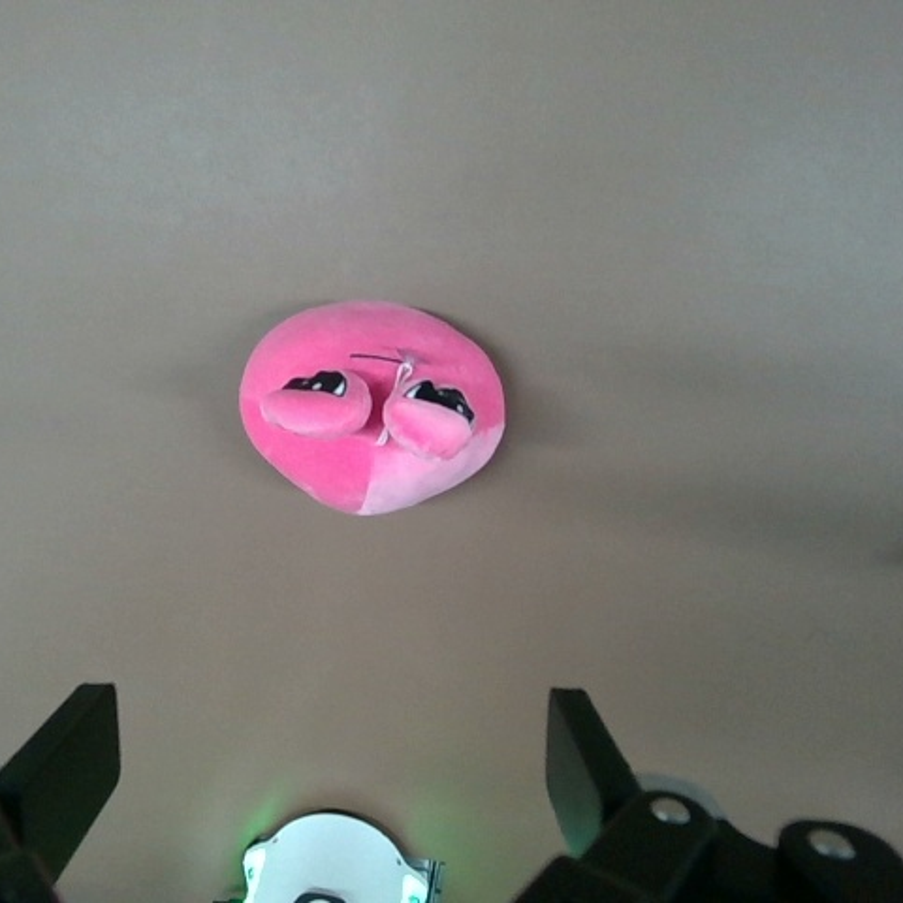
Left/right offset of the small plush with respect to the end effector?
right by 5 mm
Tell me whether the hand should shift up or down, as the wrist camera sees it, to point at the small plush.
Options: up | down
up
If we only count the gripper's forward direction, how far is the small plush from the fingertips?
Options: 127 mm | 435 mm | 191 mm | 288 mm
288 mm
